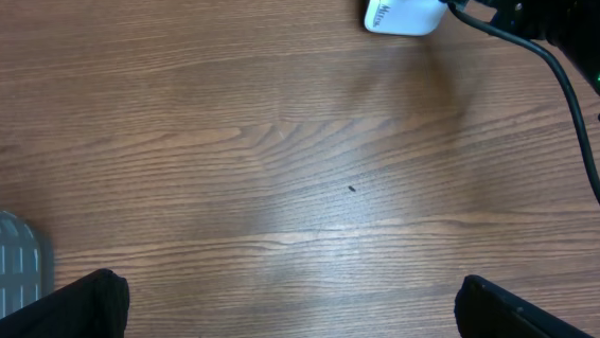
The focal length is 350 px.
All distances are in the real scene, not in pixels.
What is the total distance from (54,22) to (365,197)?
43.4 cm

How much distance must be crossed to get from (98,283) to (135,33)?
415 millimetres

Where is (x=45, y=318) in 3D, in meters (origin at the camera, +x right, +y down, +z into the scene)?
(-0.050, 0.030, 0.066)

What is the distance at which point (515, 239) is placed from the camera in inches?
15.03

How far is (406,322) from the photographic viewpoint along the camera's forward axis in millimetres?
354

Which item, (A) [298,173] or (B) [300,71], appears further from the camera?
(B) [300,71]

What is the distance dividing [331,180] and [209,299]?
0.179 m

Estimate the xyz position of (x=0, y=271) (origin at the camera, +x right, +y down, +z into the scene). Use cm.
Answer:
(-22.6, 7.8, 25.0)

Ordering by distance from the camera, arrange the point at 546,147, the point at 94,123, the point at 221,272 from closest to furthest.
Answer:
1. the point at 221,272
2. the point at 94,123
3. the point at 546,147

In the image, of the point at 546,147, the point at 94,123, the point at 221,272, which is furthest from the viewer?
the point at 546,147

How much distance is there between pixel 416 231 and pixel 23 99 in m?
0.473

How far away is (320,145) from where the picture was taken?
394 millimetres

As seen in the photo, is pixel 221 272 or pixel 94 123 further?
pixel 94 123

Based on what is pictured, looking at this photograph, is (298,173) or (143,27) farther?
(143,27)

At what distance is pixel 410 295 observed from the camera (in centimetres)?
36.1

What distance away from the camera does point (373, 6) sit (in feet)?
1.300

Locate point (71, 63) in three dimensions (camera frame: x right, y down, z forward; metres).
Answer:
(-0.275, -0.128, 0.401)

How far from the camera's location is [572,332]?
66mm

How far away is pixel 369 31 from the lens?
1.425 ft

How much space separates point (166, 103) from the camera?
396 mm

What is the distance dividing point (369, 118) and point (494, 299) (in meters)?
0.339

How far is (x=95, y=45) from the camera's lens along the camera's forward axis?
409mm

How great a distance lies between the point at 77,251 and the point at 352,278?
0.289 meters
